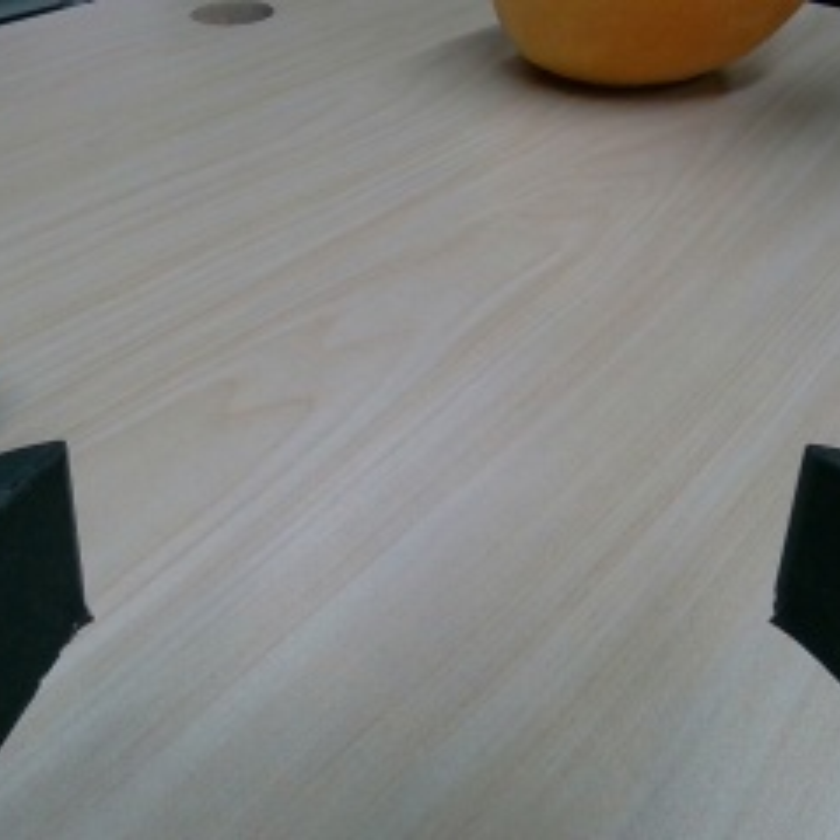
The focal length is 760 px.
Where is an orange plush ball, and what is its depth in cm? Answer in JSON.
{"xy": [603, 43], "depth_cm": 32.1}
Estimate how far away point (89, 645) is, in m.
0.15
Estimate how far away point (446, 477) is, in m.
0.18
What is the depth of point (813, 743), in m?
0.14
